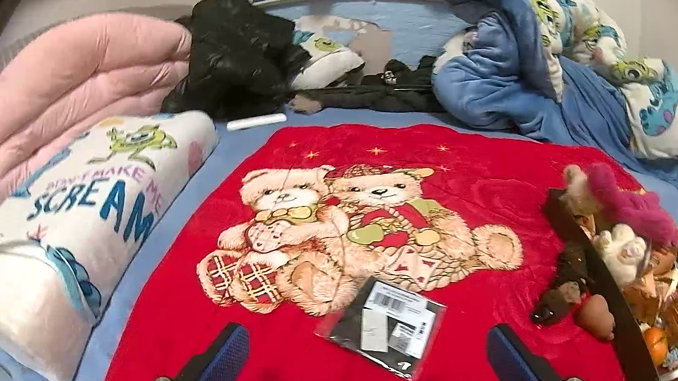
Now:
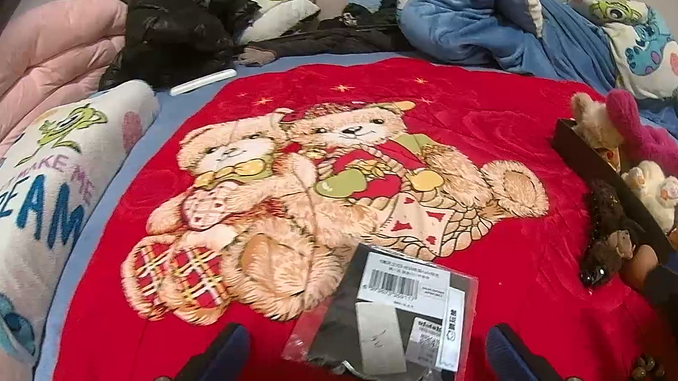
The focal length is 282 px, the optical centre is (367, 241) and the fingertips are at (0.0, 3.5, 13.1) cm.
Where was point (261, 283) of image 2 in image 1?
[305, 292]
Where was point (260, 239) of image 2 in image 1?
[306, 265]
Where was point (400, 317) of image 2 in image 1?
[389, 321]
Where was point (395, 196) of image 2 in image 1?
[402, 247]
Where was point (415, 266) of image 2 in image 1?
[404, 293]
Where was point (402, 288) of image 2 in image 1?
[393, 305]
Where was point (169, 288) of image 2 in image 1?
[236, 287]
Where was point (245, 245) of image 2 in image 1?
[295, 267]
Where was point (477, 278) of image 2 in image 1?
[446, 306]
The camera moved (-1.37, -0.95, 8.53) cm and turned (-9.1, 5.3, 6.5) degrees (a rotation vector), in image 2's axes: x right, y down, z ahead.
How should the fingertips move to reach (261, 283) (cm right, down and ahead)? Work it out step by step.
Same point in image 1: (305, 292)
Lens distortion: small
Corrected for the turn = (305, 292) rotated by (9.1, -5.3, -6.5) degrees = (282, 256)
Disparity in y = 256 - 283 = -27 px
Pixels from centre = 256 - 241 = 15 px
Depth = (focal length × move down - pixels from centre × move ahead) / disparity = (282 × (-0.95) - 15 × 8.53) / (-27) = (-267.9 - 127.95) / (-27) = -395.85 / (-27) = 14.7 cm
Right of the camera ≈ -5.9 cm
Down from the camera ≈ 2.3 cm
Offset = (right, down, depth) - fingertips = (-5.9, 2.3, 14.7) - (0.0, 3.5, 13.1) = (-5.9, -1.2, 1.6) cm
Is that point where the fingertips would close? no
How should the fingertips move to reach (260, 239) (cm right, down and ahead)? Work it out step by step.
Same point in image 1: (306, 265)
Lens distortion: too large to triangulate
Depth ≈ 16.6 cm
Right of the camera ≈ -6.7 cm
Down from the camera ≈ -0.1 cm
Offset = (right, down, depth) - fingertips = (-6.7, -0.1, 16.6) - (0.0, 3.5, 13.1) = (-6.7, -3.6, 3.5) cm
Is that point where the fingertips would close? no
